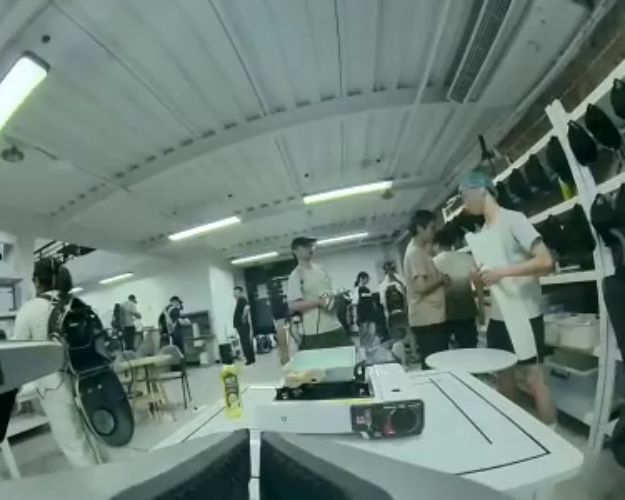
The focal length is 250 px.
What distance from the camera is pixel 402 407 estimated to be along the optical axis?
452 mm

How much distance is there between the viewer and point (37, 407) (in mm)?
1619

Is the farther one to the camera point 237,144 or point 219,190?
point 219,190

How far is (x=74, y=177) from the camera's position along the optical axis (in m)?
2.252

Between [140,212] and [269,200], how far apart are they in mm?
2238

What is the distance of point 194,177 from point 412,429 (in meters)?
3.615

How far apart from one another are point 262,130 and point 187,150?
86.9 centimetres

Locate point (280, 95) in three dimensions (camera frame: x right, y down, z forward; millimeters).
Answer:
(-247, -1508, 2347)

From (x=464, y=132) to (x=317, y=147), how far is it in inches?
83.23

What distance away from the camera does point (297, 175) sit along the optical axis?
12.976 feet

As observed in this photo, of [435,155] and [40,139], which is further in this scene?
[435,155]

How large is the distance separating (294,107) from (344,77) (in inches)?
22.56

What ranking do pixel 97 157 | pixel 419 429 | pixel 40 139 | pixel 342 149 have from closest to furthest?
pixel 419 429
pixel 40 139
pixel 97 157
pixel 342 149

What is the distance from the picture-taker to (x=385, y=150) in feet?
12.176

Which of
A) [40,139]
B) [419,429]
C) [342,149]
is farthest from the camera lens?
[342,149]

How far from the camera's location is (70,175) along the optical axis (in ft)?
7.220

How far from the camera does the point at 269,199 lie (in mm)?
4551

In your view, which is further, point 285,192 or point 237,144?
point 285,192

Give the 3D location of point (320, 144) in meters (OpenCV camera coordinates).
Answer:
(0.136, -1.365, 3.284)

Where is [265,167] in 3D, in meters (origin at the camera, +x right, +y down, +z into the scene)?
(-0.623, -1.180, 3.537)

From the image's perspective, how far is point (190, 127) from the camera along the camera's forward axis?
237.7 centimetres

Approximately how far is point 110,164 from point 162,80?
4.400 feet

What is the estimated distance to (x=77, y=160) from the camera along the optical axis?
2.065 meters
